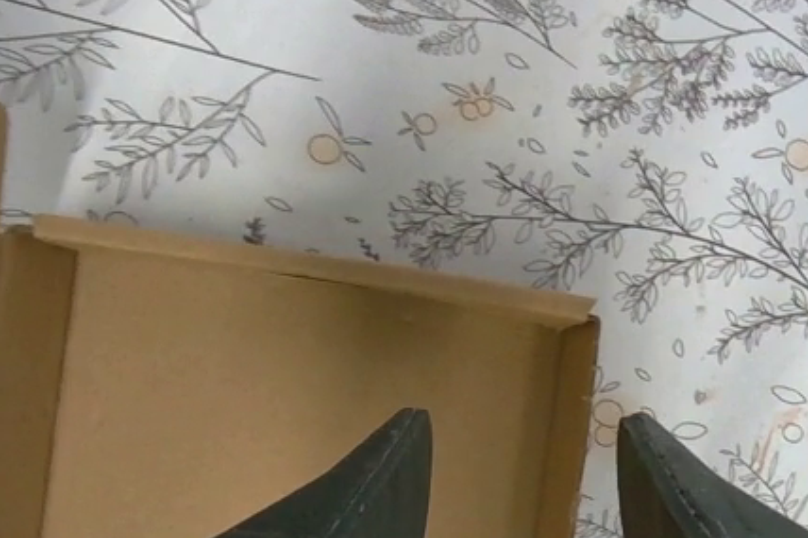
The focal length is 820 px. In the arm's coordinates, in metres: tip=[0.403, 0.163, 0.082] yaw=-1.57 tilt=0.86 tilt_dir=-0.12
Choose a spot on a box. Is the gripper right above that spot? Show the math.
Box: at (38, 397)
Going straight down, the gripper lands at: (485, 391)
Error right in the picture ≈ -0.114 m
Error up in the picture ≈ 0.001 m
Picture right, in the arm's axes = (cos(yaw), sin(yaw)) = (cos(-1.57), sin(-1.57)) = (0.001, -1.000)
Picture up, in the arm's axes = (-sin(yaw), cos(yaw)) = (1.000, 0.001)
Move = error right × picture right + error up × picture up = -0.114 × (0.001, -1.000) + 0.001 × (1.000, 0.001) = (0.001, 0.114) m
Goal = tip + move = (0.403, 0.163) + (0.001, 0.114) = (0.404, 0.277) m
Length of the move = √(0.001² + 0.114²) = 0.114 m
Lined up (within 0.02 m)? 0.114 ≥ 0.02, so no
